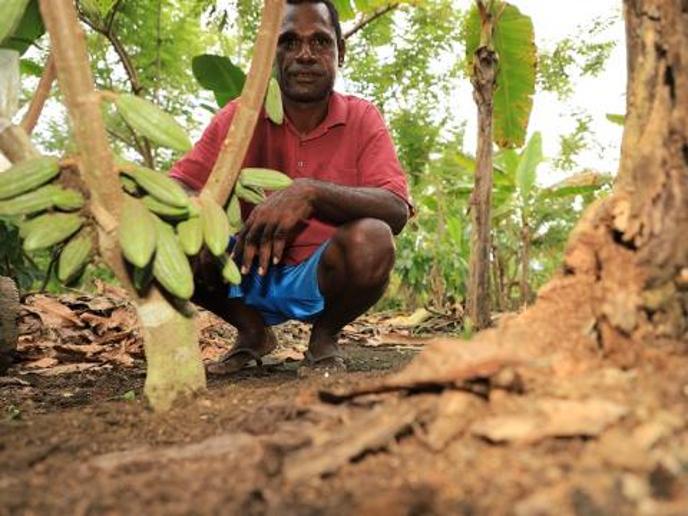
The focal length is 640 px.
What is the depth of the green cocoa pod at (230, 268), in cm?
129.6
